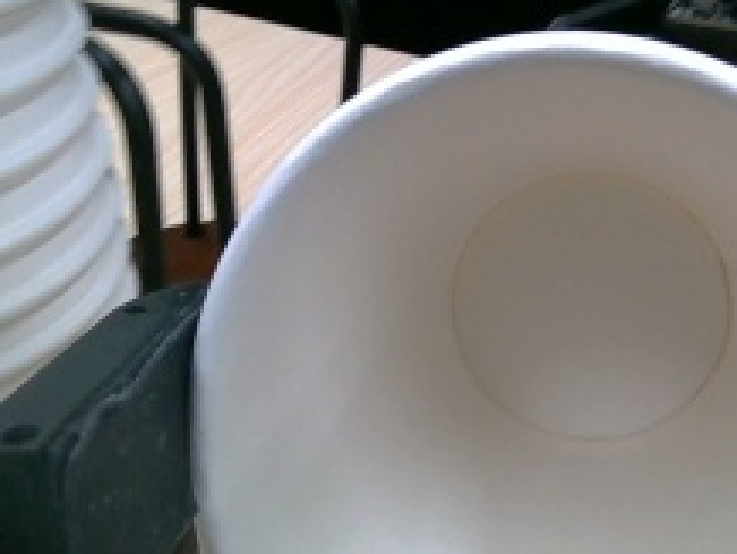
Pixel <191, 474> is at a depth of 0.082 metres.
Along the camera's viewing axis, the cup @ <592, 372> is 0.103 metres out.
Checking pixel <585, 548> against pixel <555, 93>, the one with less depth is pixel <555, 93>.
Pixel <514, 389> has a depth from the camera of 0.109 metres.
Seen from the camera, of pixel <8, 334> and pixel <103, 355> the further one is pixel <8, 334>.
From where the picture was taken, pixel <473, 154> is about 0.083 metres away.
